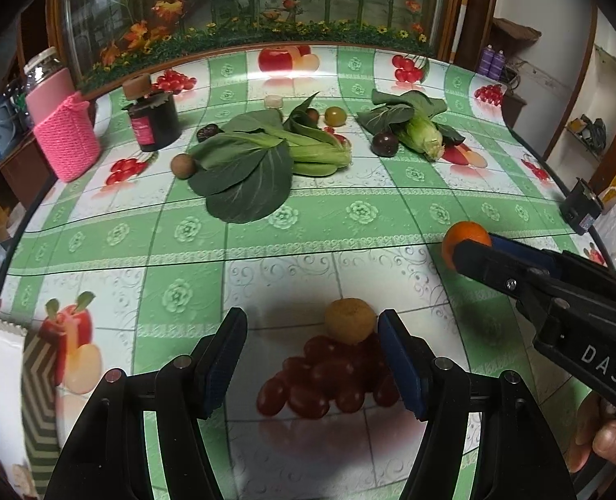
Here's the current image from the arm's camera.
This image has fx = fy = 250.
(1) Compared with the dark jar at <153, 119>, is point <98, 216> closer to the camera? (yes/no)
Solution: yes
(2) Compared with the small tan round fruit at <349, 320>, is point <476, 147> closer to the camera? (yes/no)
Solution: no
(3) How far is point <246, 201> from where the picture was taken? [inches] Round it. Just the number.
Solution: 7
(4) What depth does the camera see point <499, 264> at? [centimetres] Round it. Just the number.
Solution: 9
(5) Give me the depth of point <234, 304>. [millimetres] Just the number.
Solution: 135
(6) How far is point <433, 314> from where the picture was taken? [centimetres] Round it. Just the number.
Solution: 13
